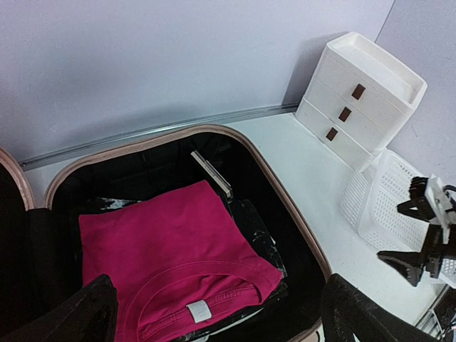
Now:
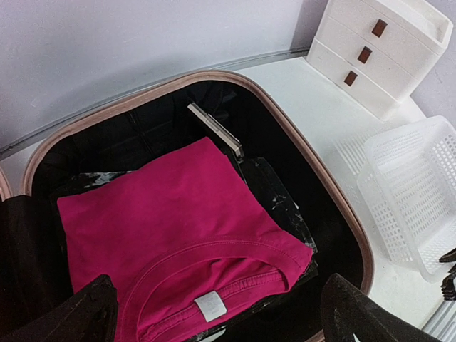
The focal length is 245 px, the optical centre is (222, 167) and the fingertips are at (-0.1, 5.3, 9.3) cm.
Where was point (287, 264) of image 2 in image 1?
[261, 282]
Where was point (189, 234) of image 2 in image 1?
[185, 254]
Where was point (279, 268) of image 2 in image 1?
[255, 284]
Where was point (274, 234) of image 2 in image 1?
[253, 259]
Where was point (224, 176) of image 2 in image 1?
[216, 212]
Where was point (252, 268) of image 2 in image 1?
[234, 284]
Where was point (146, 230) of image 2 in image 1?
[152, 248]
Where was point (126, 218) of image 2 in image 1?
[136, 237]
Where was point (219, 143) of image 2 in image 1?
[214, 186]
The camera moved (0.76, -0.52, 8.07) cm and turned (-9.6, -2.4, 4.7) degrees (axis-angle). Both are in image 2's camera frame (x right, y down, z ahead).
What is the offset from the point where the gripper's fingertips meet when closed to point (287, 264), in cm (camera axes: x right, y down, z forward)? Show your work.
In image 1: (261, 282)
Lens distortion: too large to triangulate
Depth ≈ 23.2 cm
Right of the camera ≈ 6.7 cm
Down from the camera ≈ 10.0 cm
Offset = (right, down, depth) − fingertips = (6.7, 10.0, 23.2) − (-0.1, 5.3, 9.3) = (6.8, 4.7, 13.9) cm
Between the fingers? no
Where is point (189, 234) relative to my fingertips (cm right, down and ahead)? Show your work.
In image 1: (185, 254)
Lens distortion: too large to triangulate
Depth ≈ 25.8 cm
Right of the camera ≈ -3.6 cm
Down from the camera ≈ 7.3 cm
Offset = (right, down, depth) − fingertips = (-3.6, 7.3, 25.8) − (-0.1, 5.3, 9.3) = (-3.5, 2.0, 16.5) cm
Between the fingers? no
